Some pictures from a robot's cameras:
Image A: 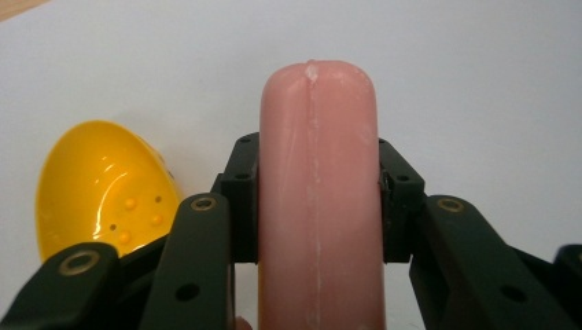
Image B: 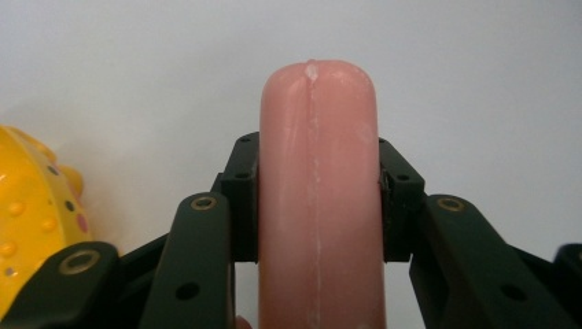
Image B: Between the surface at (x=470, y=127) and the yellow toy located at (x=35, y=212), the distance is 27.7 cm.
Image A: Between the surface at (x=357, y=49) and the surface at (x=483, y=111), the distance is 11.3 cm.
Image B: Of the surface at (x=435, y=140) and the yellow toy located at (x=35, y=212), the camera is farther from the surface at (x=435, y=140).
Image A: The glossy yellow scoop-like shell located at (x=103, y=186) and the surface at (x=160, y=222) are 4.3 cm apart.
